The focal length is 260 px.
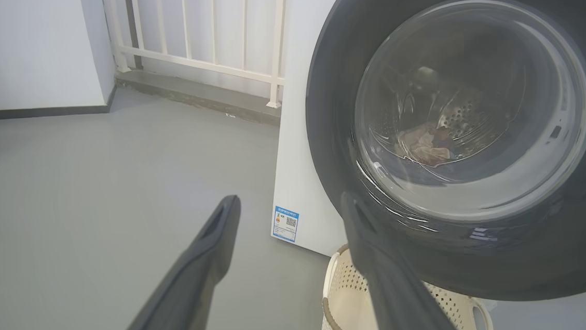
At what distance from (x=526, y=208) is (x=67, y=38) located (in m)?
1.74

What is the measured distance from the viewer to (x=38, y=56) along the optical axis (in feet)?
3.65

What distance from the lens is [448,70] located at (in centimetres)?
40.8

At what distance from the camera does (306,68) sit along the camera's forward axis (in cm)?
44.7

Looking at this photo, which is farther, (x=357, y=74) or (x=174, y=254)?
(x=174, y=254)

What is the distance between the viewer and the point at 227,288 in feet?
1.91

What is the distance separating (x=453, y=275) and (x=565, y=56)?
36.8cm

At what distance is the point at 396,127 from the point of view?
1.603ft

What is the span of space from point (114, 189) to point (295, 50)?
2.528 ft

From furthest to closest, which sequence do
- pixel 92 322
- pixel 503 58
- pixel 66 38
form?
pixel 66 38, pixel 92 322, pixel 503 58

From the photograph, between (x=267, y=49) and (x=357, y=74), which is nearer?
(x=357, y=74)

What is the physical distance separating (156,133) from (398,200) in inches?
44.29

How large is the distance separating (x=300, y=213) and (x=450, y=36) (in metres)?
0.47

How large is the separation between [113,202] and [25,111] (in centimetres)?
97.7

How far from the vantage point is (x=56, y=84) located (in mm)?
1188

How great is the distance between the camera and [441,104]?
442mm

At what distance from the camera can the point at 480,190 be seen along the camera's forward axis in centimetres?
45.6

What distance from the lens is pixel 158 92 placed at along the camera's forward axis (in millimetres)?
1512

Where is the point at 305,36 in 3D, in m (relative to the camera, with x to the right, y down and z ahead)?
(0.021, -0.218, 0.417)

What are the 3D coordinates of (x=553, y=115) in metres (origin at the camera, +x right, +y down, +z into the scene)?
(0.408, -0.077, 0.366)

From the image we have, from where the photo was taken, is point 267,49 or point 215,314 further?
point 267,49

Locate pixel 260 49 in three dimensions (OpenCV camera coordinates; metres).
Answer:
(-0.158, -0.569, 1.223)

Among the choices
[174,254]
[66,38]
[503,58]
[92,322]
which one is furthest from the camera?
[66,38]
